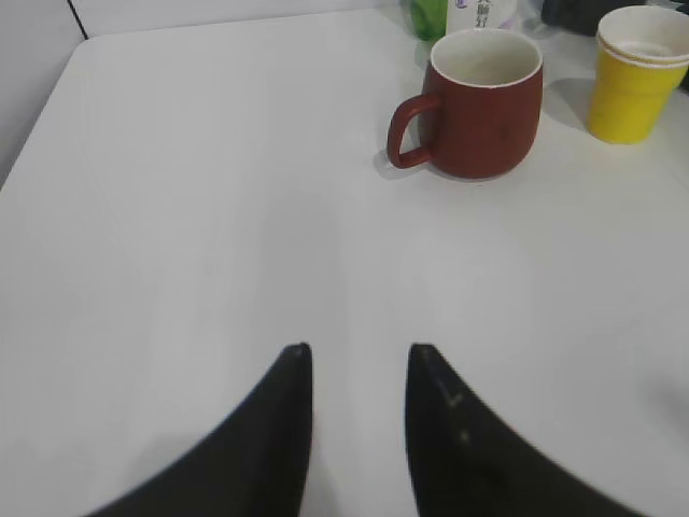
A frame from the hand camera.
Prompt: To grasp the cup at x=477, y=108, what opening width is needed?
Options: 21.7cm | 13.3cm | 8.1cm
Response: 8.1cm

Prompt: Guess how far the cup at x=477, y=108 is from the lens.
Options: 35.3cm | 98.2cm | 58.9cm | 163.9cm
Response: 35.3cm

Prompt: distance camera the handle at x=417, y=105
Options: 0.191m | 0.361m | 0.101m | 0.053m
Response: 0.361m

